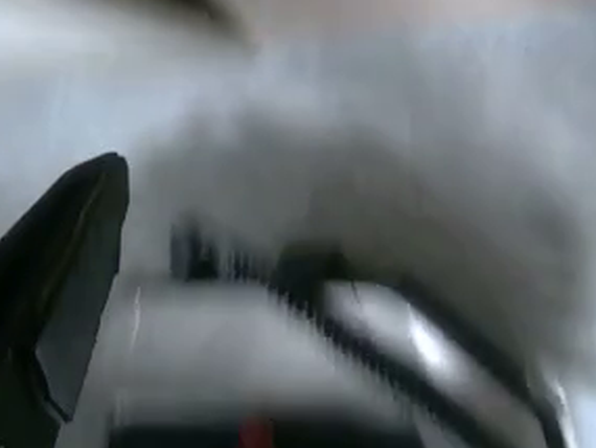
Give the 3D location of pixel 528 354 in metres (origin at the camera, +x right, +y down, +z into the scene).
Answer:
(0.235, 0.133, 0.689)

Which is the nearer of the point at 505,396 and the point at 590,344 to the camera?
the point at 505,396

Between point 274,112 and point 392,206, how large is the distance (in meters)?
0.16

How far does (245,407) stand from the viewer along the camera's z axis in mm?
546

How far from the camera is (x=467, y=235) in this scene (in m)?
0.69

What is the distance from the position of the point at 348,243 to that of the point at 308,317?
23.3 cm

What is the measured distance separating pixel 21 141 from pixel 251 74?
0.31m

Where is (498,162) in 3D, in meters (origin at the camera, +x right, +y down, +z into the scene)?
(0.199, -0.061, 0.666)

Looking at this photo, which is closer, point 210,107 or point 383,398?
point 383,398

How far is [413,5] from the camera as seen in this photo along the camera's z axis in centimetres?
57.3

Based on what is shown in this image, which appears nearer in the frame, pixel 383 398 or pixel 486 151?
pixel 383 398

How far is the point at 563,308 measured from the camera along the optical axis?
2.189ft

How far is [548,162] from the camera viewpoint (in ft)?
2.13

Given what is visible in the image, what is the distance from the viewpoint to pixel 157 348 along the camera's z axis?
0.57m

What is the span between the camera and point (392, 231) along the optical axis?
71.5 cm

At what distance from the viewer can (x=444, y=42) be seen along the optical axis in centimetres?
66.1

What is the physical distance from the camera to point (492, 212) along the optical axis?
2.219 feet

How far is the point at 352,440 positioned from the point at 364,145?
0.31 m

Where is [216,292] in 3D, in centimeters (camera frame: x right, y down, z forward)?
(-6.2, 5.2, 53.8)

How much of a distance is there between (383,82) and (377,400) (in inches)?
12.81

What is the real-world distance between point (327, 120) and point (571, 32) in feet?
0.83
